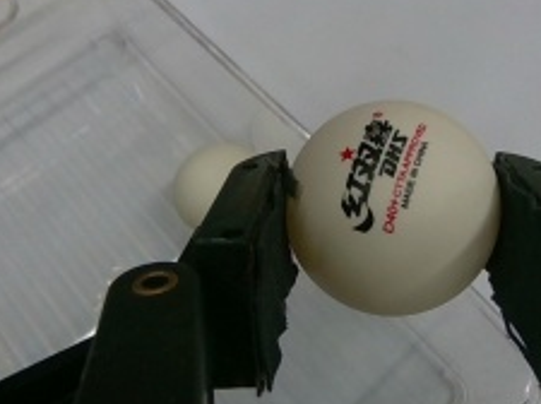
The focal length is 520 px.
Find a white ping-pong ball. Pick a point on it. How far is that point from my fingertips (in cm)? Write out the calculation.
Where the fingertips would meet: pixel (388, 208), depth ≈ 11.2 cm
White ping-pong ball: pixel (205, 169), depth ≈ 19.6 cm
Ahead = object depth − fingertip depth = 19.6 − 11.2 = 8.4 cm
Right of the fingertips ≈ -6.1 cm
Down from the fingertips ≈ -1.0 cm
Straight-line distance = √(ahead² + right² + down²) = √(8.4² + (-6.1)² + (-1.0)²) = 10.4 cm
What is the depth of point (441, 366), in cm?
21.1
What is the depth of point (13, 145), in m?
0.244
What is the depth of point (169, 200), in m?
0.236
